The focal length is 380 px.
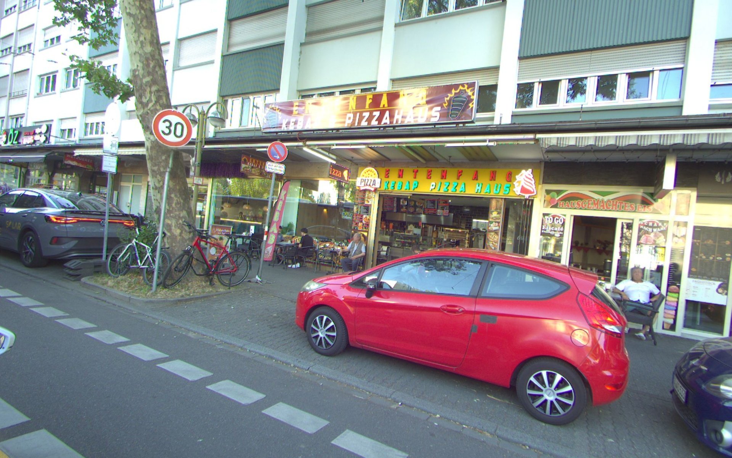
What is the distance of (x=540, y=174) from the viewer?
883cm

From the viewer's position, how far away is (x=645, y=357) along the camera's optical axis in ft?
19.5

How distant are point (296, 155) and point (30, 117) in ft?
74.2

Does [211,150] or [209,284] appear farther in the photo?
[211,150]

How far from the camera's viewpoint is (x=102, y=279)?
7.02 metres

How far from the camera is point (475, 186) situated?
949cm

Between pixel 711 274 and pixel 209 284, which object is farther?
pixel 711 274

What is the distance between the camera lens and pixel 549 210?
8.71 m

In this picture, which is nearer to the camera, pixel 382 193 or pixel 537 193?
pixel 537 193

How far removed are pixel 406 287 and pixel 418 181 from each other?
6398mm

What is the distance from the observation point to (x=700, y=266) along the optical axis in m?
7.90

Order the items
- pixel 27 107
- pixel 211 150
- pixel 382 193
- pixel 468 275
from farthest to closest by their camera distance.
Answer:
pixel 27 107 → pixel 211 150 → pixel 382 193 → pixel 468 275

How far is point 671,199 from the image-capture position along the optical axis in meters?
7.62

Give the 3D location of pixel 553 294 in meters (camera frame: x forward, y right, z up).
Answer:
(3.86, 1.90, -0.54)

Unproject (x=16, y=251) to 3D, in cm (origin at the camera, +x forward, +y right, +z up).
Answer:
(799, -747, -24)

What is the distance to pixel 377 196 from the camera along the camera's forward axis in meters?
11.0

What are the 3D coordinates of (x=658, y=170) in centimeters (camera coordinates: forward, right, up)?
(754, 584, 132)

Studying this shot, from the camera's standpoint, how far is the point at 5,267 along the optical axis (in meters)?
7.69

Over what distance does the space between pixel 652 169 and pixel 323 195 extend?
847 centimetres

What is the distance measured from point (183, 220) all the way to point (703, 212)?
10505mm

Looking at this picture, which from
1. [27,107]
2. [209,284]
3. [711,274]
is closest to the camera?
[209,284]

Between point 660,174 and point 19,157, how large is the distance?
25.3 meters

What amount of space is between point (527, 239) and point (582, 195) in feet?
4.84
